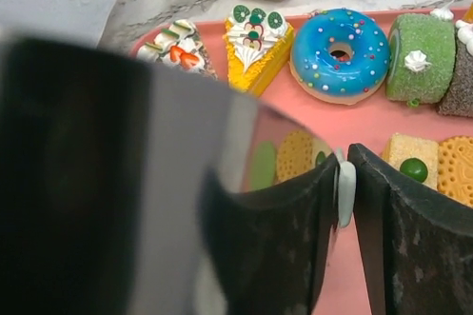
For horizontal alignment with the stationary gripper, must the pink tray near (368,122) be moved to the left? (yes/no)
yes
Judging by the image, which way, down or up, should the green roll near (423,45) go to reach the pink tray near (368,122)?
down
Looking at this image, is the green roll placed to the right or the left of the blue doughnut?
right
Would a 4.3 centimetres advance along the gripper axis leave the fingertips short of the level of the green roll? (yes/no)
yes
In image coordinates, must the pink tray near (368,122) move up or down to reach the blue doughnut?
up
